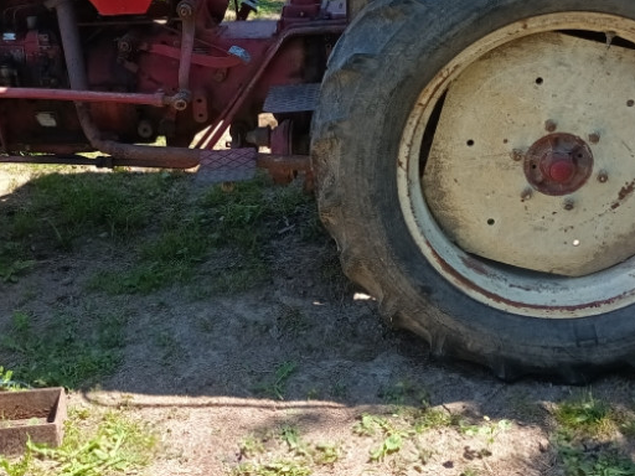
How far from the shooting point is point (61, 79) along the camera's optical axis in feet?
11.0

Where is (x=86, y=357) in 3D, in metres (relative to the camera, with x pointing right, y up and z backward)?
(-0.73, -0.37, -3.00)

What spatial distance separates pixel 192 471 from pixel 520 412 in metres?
0.92

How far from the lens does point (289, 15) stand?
3316mm

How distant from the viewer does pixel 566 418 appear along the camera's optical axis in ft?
8.79

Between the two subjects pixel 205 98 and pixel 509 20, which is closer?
pixel 509 20

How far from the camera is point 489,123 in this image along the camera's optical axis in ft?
9.07

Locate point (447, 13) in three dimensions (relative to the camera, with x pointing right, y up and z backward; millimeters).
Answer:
(337, 585, -2443)

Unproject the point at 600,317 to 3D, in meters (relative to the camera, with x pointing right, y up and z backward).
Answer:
(0.81, -0.23, -2.78)

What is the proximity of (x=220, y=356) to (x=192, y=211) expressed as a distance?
1142 mm

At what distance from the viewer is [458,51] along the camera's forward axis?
2.52 m

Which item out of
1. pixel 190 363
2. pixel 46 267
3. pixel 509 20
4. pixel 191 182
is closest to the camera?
pixel 509 20

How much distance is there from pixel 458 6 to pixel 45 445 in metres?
1.61

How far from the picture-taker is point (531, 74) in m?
2.71

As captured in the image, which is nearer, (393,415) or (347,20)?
(393,415)

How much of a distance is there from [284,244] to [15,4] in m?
1.34

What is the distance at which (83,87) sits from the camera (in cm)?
322

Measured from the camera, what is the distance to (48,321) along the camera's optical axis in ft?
10.6

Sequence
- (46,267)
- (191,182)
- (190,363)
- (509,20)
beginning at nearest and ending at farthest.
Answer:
(509,20), (190,363), (46,267), (191,182)

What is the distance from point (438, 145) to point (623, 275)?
661 mm

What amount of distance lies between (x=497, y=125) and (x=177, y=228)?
157cm

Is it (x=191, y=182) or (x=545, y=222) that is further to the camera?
(x=191, y=182)

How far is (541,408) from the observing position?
2.73 meters
